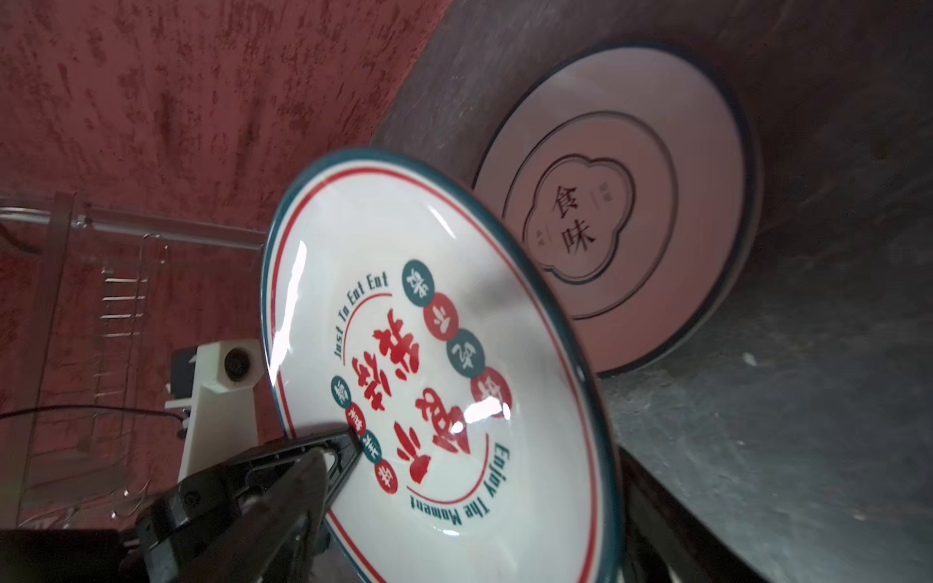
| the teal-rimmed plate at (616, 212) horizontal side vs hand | right |
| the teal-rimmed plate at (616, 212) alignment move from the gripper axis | right 3.9 inches / up 1.3 inches |
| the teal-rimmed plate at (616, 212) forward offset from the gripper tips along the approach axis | 5.4 inches |
